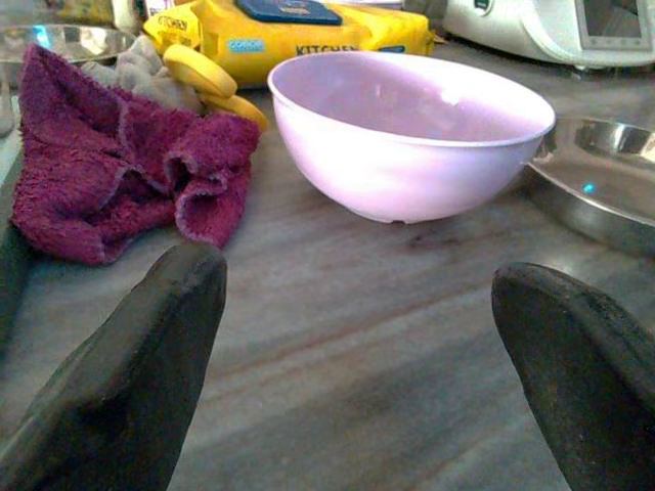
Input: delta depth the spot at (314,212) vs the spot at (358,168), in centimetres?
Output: 5.0 centimetres.
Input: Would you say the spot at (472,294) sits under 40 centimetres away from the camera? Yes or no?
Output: Yes.
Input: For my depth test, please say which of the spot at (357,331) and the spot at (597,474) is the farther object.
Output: The spot at (357,331).
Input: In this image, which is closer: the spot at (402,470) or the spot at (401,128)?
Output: The spot at (402,470).
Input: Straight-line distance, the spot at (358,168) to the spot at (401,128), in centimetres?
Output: 11.0 centimetres.
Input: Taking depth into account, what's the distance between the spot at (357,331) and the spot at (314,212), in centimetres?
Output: 8.1 centimetres.
